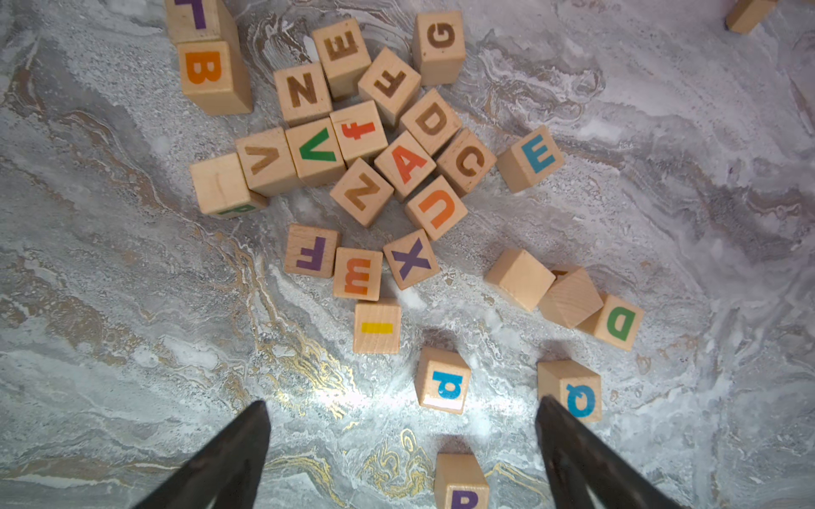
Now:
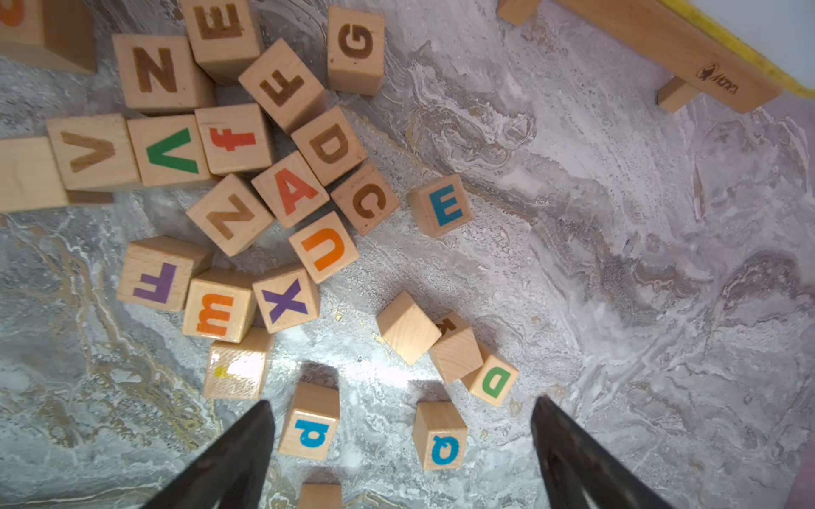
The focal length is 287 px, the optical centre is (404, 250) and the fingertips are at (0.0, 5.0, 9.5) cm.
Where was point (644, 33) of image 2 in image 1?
out of view
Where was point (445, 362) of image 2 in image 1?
[564, 305]
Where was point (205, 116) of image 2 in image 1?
[337, 116]
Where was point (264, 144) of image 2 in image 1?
[381, 129]
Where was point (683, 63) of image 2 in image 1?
out of view
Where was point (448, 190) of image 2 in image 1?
[537, 140]
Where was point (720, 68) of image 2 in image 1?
out of view
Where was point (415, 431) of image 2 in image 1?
[540, 392]
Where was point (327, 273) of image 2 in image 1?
[442, 231]
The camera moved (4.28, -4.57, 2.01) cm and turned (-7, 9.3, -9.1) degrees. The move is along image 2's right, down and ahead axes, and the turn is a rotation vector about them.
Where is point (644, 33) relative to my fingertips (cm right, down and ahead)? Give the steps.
Match in image 1: out of view, so can't triangulate
Depth: about 16.6 cm
Right of the camera: about 14.0 cm
Down from the camera: about -11.8 cm
Offset = (right, down, depth) - fingertips = (14.0, -11.8, 16.6) - (0.0, 5.0, 9.5) = (14.0, -16.8, 7.1) cm
Between the fingers? no
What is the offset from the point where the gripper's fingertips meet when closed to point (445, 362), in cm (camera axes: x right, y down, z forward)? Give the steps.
Match in image 1: (564, 305)
Lens distortion: small
Corrected for the turn = (564, 305) rotated by (7, -9.3, 9.1) degrees = (498, 286)
Shift in y = 286 - 362 = -76 px
Pixels from centre = 286 - 250 = 36 px
Depth = (focal length * move down - pixels from centre * move ahead) / shift = (287 * (-4.57) - 36 * 2.01) / (-76) = (-1311.59 - 72.36) / (-76) = -1383.95 / (-76) = 18.2 cm
Right of the camera: about 2.6 cm
Down from the camera: about 6.7 cm
Offset = (right, down, depth) - fingertips = (2.6, 6.7, 18.2) - (0.0, 5.0, 9.5) = (2.6, 1.7, 8.7) cm
Between the fingers? no
